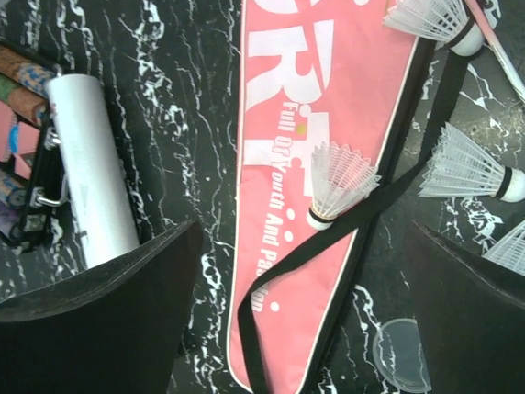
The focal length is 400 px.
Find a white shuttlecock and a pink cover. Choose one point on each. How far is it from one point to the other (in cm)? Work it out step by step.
White shuttlecock: at (346, 178), depth ≈ 35.9 cm
Pink cover: at (325, 63), depth ≈ 38.4 cm
Gap in the image plane ≈ 11.2 cm
Depth gap = 38.4 - 35.9 = 2.5 cm
Distance = √(gap in the image plane² + depth gap²) = √(11.2² + 2.5²) = 11.5 cm
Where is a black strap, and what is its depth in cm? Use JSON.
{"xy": [384, 196], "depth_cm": 36.7}
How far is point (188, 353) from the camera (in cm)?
49.1
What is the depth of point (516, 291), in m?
0.08
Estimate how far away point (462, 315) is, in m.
0.09
